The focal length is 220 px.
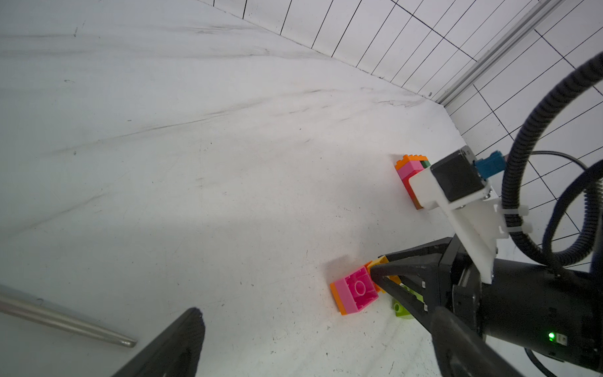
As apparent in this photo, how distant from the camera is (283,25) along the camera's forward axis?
17.83 inches

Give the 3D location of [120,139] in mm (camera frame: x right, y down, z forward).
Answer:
(-160, -40, 209)

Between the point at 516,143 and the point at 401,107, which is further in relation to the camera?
the point at 401,107

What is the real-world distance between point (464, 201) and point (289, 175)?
0.181 meters

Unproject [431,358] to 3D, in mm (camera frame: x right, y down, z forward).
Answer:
(146, 179, 240)

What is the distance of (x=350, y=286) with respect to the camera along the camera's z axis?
210 millimetres

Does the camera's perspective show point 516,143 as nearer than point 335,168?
Yes

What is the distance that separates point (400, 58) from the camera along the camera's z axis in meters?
0.567

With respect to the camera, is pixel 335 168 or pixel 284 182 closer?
pixel 284 182

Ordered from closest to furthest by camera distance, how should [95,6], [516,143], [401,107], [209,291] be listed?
[516,143] → [209,291] → [95,6] → [401,107]

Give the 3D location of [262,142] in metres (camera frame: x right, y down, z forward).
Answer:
(-0.047, -0.053, 0.280)

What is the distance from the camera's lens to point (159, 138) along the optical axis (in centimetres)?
22.5

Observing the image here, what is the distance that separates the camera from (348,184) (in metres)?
0.314

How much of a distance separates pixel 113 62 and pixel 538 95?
33.89 inches

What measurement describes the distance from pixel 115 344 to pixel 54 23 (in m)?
0.282

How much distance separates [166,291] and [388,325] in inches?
8.54

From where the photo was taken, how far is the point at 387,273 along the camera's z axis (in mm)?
205

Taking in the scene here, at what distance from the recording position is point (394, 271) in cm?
19.6

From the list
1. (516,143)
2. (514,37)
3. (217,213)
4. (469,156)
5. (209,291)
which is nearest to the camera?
(516,143)

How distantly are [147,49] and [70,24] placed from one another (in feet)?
0.205

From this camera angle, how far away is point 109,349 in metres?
0.146

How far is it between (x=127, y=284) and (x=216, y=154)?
12.9 centimetres

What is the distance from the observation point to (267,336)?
7.28 inches
